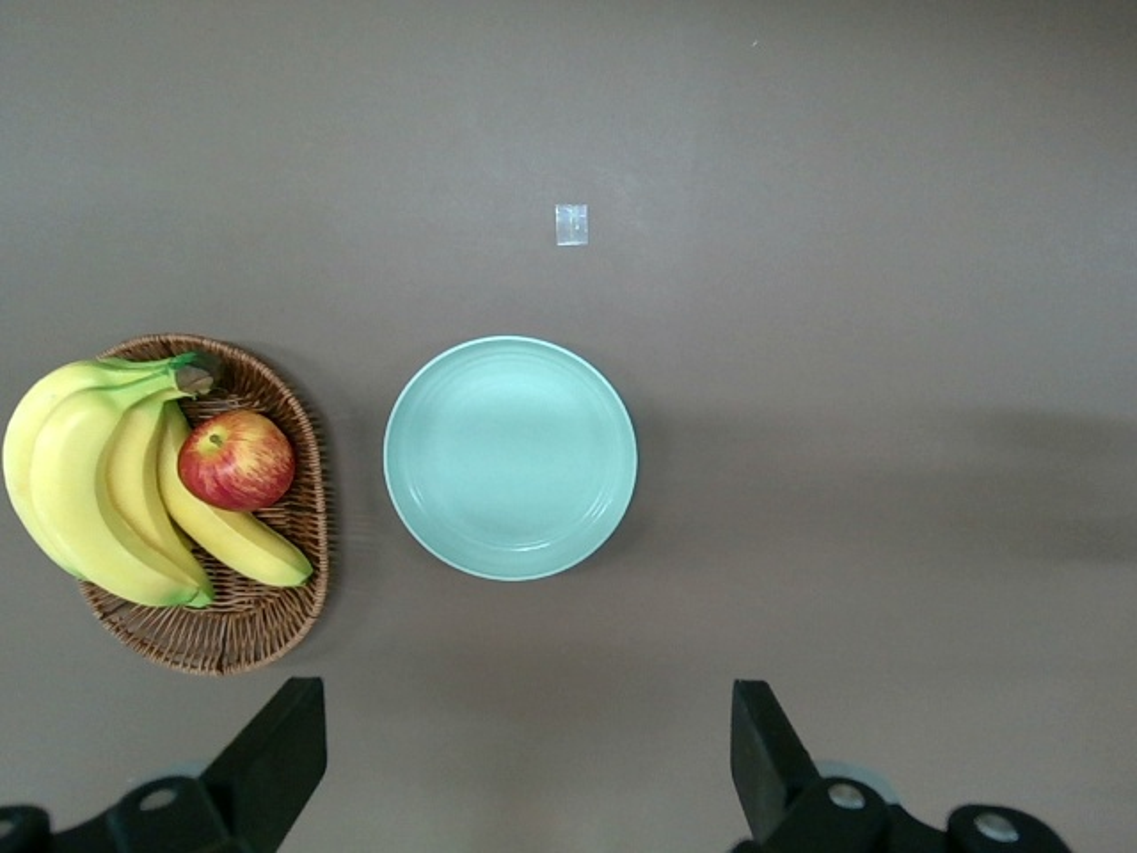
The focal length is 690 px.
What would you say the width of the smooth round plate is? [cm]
I'd say 19.8 cm.
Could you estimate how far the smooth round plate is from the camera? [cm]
About 55.8 cm from the camera.
